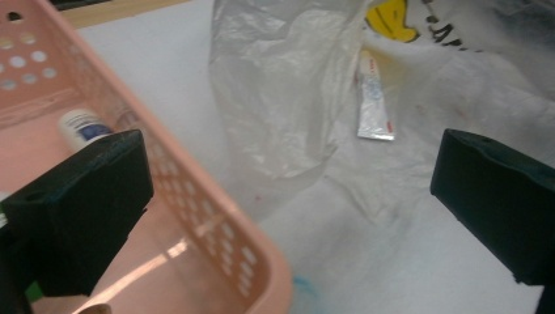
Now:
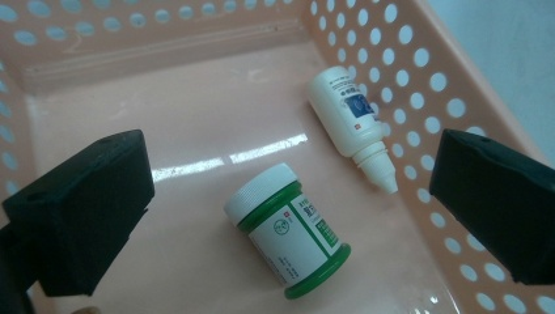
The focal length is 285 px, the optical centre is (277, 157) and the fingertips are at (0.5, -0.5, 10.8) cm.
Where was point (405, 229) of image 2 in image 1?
[164, 216]
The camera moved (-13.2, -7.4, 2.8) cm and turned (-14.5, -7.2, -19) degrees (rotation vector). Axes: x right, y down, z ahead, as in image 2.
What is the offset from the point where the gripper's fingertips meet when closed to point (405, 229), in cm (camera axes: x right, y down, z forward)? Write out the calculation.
Match in image 1: (164, 216)
Lens distortion: small
Corrected for the turn = (164, 216) rotated by (14.5, 7.2, 19) degrees = (203, 111)
Disparity in x = 203 - 405 = -202 px
Pixels from centre = 203 - 277 = -74 px
Depth = (focal length * move right - pixels from centre * move ahead) / disparity = (285 * (-13.2) - (-74) * 2.8) / (-202) = (-3762 - (-207.2)) / (-202) = -3554.8 / (-202) = 17.6 cm
Right of the camera = (x - centre x) * depth / focal length = (405 - 277) * 17.6 / 285 = 7.9 cm
Down from the camera = (y - centre y) * depth / focal length = (229 - 157) * 17.6 / 285 = 4.4 cm
From the fingertips = (right, down, depth) - fingertips = (7.9, 4.4, 17.6) - (0.5, -0.5, 10.8) = (7.4, 4.9, 6.8) cm
Would closing now pinch that exact spot? no
